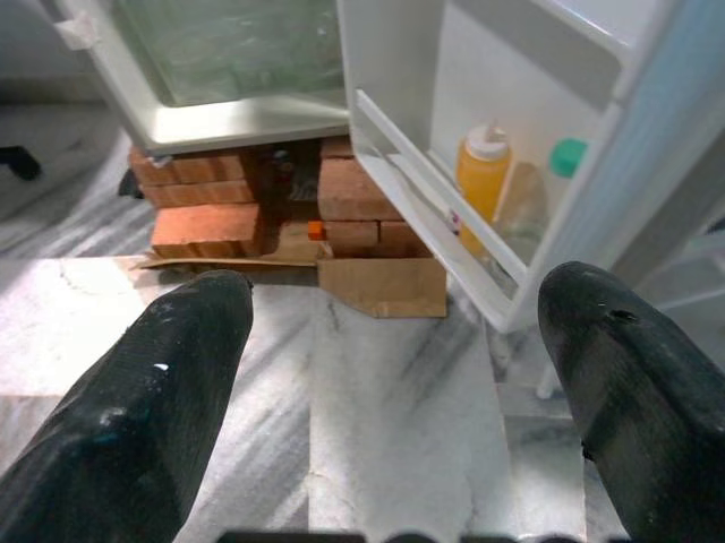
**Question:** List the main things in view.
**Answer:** open fridge, bottles, bricks, cardboard, marble floor, black gripper fingers

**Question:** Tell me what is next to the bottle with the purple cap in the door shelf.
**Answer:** No cap in the door shelf is purple; the two bottles there have a white one and a green one.

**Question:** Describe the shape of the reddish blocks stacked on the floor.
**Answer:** rectangular blocks

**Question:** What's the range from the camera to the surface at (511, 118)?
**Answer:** Around 46.3 cm.

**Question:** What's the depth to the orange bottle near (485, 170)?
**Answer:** Somewhere near 44.1 cm.

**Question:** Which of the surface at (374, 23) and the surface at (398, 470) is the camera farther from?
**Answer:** The surface at (398, 470) is the more distant one.

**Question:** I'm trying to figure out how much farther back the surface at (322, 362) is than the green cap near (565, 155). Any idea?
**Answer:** That's about 42.4 cm.

